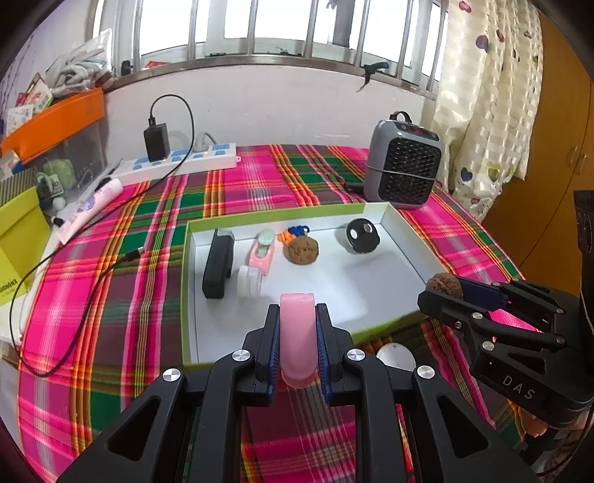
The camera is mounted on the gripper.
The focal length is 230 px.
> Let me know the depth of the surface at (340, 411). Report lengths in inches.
5.3
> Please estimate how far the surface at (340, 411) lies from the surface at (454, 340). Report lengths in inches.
5.3
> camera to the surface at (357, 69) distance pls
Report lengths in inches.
17.1
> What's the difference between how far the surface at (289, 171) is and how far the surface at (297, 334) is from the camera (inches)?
11.2
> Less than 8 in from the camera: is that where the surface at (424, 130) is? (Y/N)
N.
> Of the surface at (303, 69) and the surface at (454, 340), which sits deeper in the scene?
surface at (303, 69)
